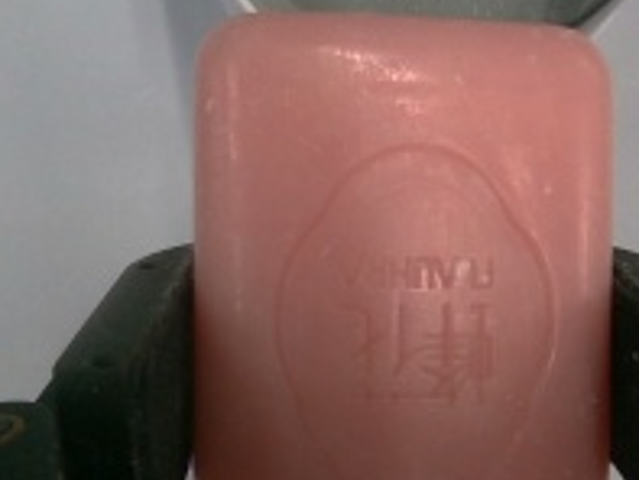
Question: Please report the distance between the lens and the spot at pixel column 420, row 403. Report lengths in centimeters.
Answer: I'd say 8.1 centimeters.

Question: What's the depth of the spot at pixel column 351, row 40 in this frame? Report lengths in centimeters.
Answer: Estimated at 8.2 centimeters.

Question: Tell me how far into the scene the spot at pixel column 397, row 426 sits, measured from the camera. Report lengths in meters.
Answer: The camera is 0.082 meters from the spot at pixel column 397, row 426.

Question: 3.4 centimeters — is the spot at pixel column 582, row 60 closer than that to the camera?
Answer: No.

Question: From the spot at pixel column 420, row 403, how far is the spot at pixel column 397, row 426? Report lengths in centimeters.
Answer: It comes to 0.4 centimeters.

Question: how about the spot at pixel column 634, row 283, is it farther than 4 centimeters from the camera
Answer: Yes.

